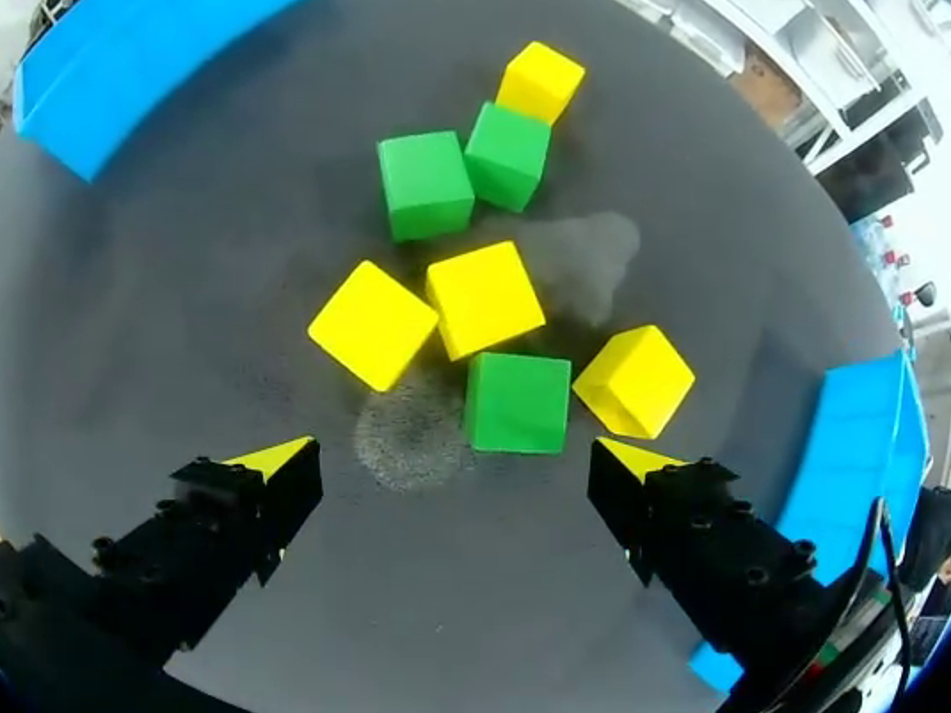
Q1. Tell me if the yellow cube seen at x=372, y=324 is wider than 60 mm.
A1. no

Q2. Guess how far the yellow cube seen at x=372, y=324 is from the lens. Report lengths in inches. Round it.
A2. 4 in

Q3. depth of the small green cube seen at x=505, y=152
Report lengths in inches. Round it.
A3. 5 in

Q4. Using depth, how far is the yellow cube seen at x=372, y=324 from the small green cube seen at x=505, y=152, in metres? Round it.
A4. 0.08 m

